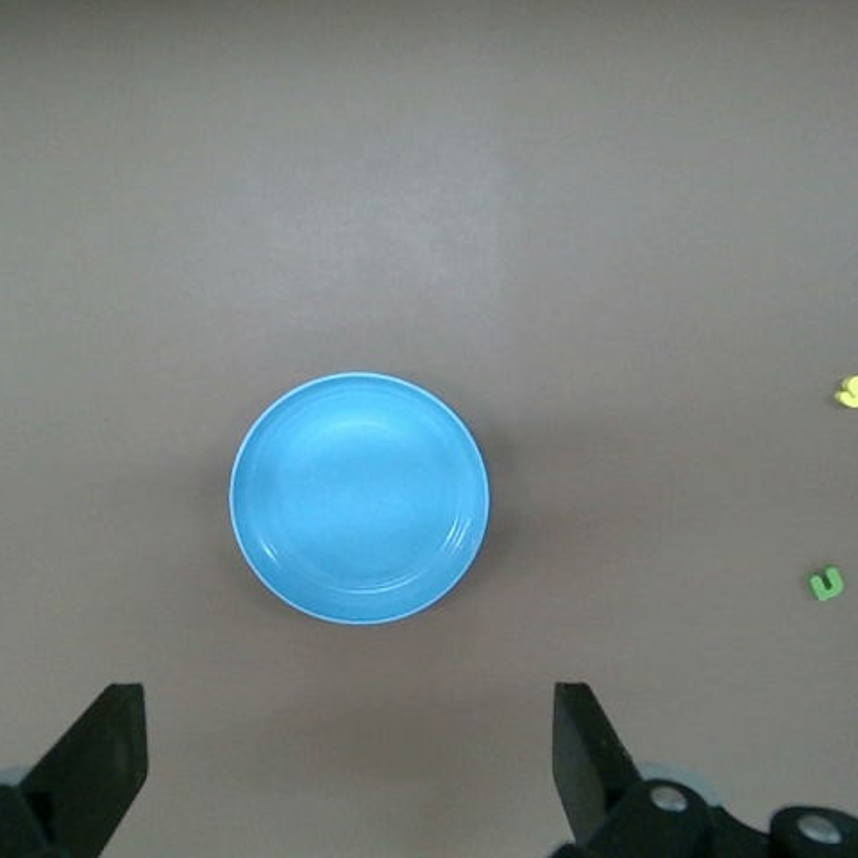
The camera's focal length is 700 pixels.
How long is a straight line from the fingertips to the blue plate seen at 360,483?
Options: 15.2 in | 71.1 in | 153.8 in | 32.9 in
15.2 in
